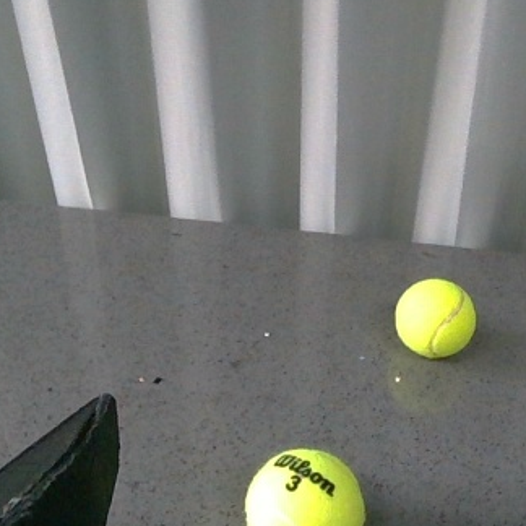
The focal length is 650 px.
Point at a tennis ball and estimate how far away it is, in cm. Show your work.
Pixel: (304, 504)
Opposite edges: (245, 511), (364, 511)
Size in the image = 364 - 245 = 119 px
True size ≈ 6.6 cm
Distance from the camera = focal length * true size / size in the image = 650 * 6.6 / 119 = 36.1 cm
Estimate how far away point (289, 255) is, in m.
0.699
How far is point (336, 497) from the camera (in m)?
0.353
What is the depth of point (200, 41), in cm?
64.6
